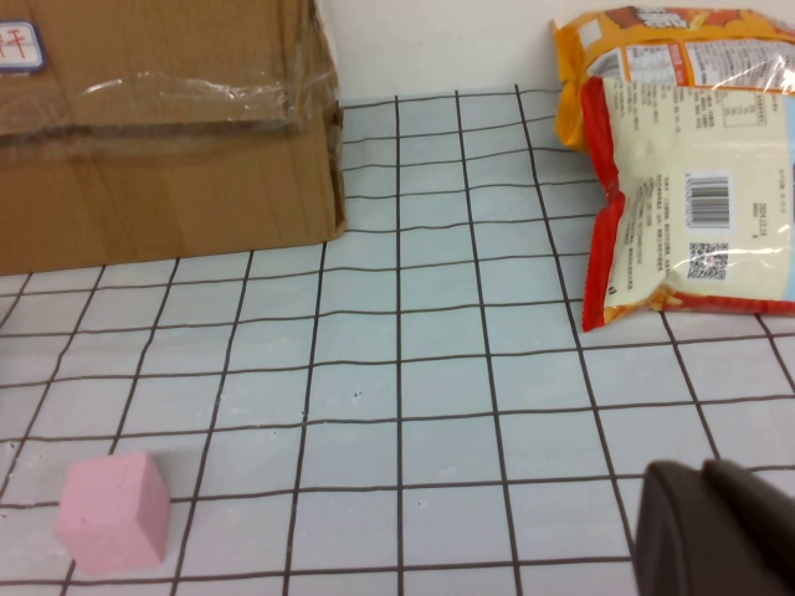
Could you check which is nearer to the camera, the red-edged white snack packet or the pink block? -> the pink block
How wide does the hand have to open to take the pink block? Round it. -> ~2 inches
Quick one: depth of the orange snack bag seen at x=666, y=46? Round it. -> ~19 inches
